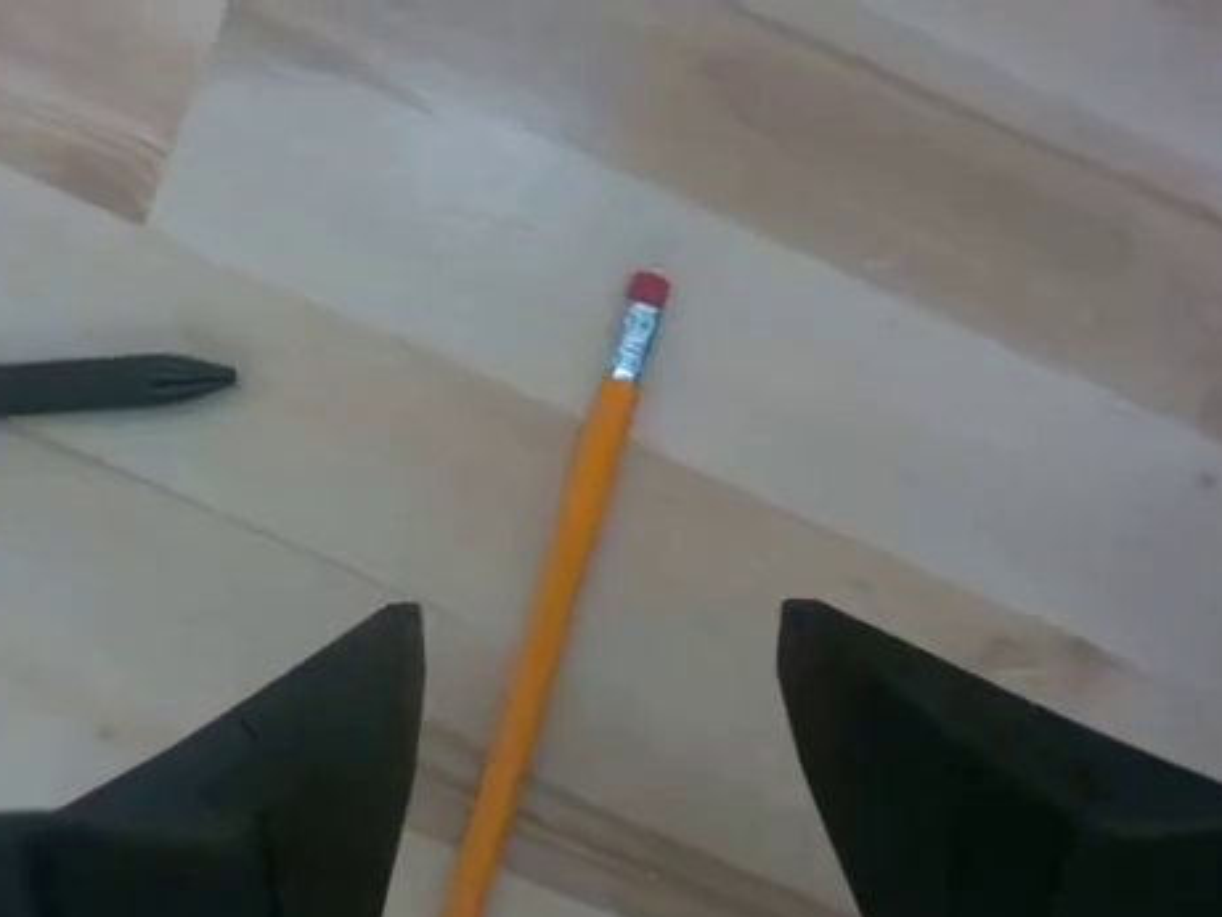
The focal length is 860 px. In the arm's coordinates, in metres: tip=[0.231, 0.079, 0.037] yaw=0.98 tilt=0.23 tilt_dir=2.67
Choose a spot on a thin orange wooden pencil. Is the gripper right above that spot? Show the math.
Thin orange wooden pencil: pixel (603, 438)
Where the gripper would land: (586, 548)
Offset right in the image ~ 0.003 m
Offset up in the image ~ 0.020 m
Image right, in the arm's axes = (cos(yaw), sin(yaw)) = (cos(0.98), sin(0.98)) = (0.557, 0.830)
Image up, in the arm's axes = (-sin(yaw), cos(yaw)) = (-0.830, 0.557)
Move = offset right * image right + offset up * image up = 0.003 * (0.557, 0.830) + 0.020 * (-0.830, 0.557) = (-0.015, 0.014) m
Goal = tip + move = (0.231, 0.079) + (-0.015, 0.014) = (0.216, 0.093) m
Distance to move = sqrt((-0.015)**2 + 0.014**2) = 0.021 m
Lined up (within 0.02 m)? 0.021 >= 0.02, so no
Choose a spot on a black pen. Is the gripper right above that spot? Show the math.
Black pen: pixel (149, 380)
Where the gripper would land: (586, 548)
Offset right in the image ~ -0.077 m
Offset up in the image ~ 0.030 m
Image right, in the arm's axes = (cos(yaw), sin(yaw)) = (cos(0.98), sin(0.98)) = (0.557, 0.830)
Image up, in the arm's axes = (-sin(yaw), cos(yaw)) = (-0.830, 0.557)
Move = offset right * image right + offset up * image up = -0.077 * (0.557, 0.830) + 0.030 * (-0.830, 0.557) = (-0.068, -0.047) m
Goal = tip + move = (0.231, 0.079) + (-0.068, -0.047) = (0.163, 0.032) m
Distance to move = sqrt((-0.068)**2 + (-0.047)**2) = 0.083 m
Lined up (within 0.02 m)? 0.083 >= 0.02, so no
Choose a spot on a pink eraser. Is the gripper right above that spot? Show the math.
Pink eraser: pixel (650, 287)
Where the gripper would land: (586, 548)
Offset right in the image ~ 0.011 m
Offset up in the image ~ 0.047 m
Image right, in the arm's axes = (cos(yaw), sin(yaw)) = (cos(0.98), sin(0.98)) = (0.557, 0.830)
Image up, in the arm's axes = (-sin(yaw), cos(yaw)) = (-0.830, 0.557)
Move = offset right * image right + offset up * image up = 0.011 * (0.557, 0.830) + 0.047 * (-0.830, 0.557) = (-0.033, 0.035) m
Goal = tip + move = (0.231, 0.079) + (-0.033, 0.035) = (0.198, 0.114) m
Distance to move = sqrt((-0.033)**2 + 0.035**2) = 0.048 m
Lined up (within 0.02 m)? 0.048 >= 0.02, so no
